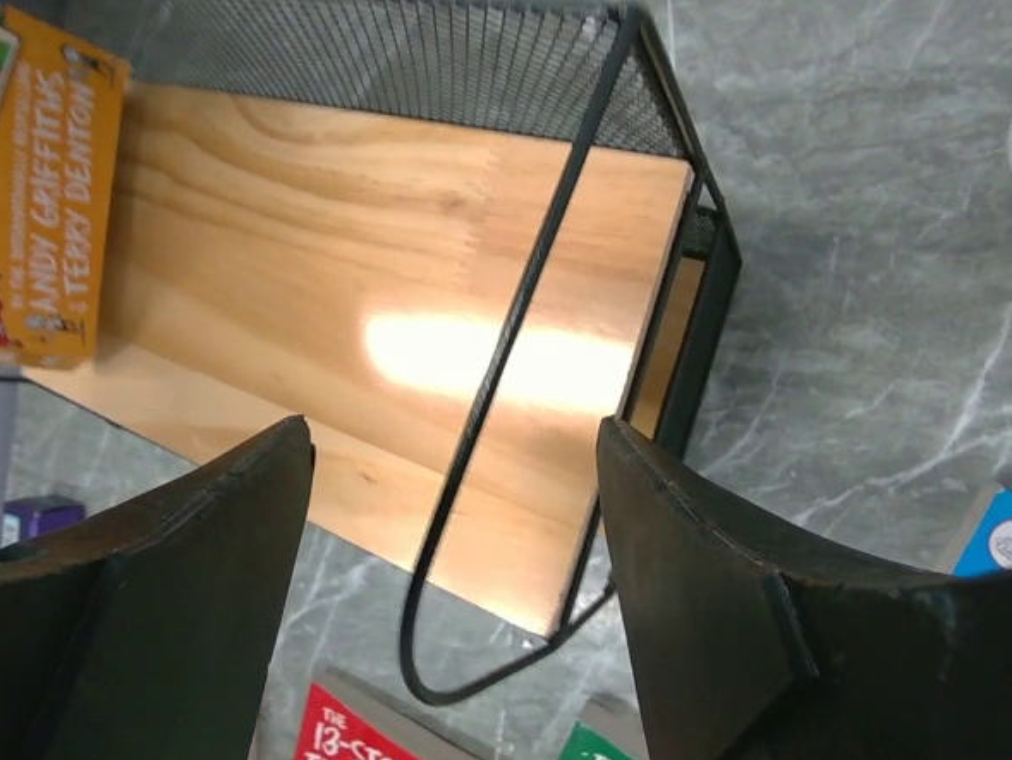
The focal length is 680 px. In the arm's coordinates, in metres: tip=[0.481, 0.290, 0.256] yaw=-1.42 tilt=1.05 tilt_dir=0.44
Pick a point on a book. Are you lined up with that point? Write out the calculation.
Book: pixel (18, 102)
Spot straight below the gripper: (559, 431)
Error right in the picture ≈ -0.192 m
Error up in the picture ≈ 0.124 m
Picture right, in the arm's axes = (cos(yaw), sin(yaw)) = (cos(-1.42), sin(-1.42)) = (0.150, -0.989)
Picture up, in the arm's axes = (-sin(yaw), cos(yaw)) = (0.989, 0.150)
Move = error right × picture right + error up × picture up = -0.192 × (0.150, -0.989) + 0.124 × (0.989, 0.150) = (0.094, 0.208) m
New position = tip + move = (0.481, 0.290) + (0.094, 0.208) = (0.575, 0.498) m
Length of the move = √(0.094² + 0.208²) = 0.228 m
Lined up (within 0.02 m)? 0.228 ≥ 0.02, so no
